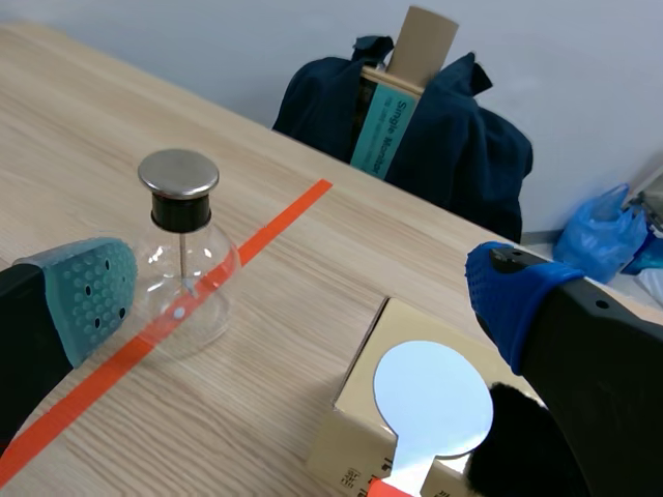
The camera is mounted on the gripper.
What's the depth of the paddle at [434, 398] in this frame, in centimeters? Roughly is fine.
24
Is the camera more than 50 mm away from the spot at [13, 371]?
Yes.
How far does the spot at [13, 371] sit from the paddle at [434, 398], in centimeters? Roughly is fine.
21
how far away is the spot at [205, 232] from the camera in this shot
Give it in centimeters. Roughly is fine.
30
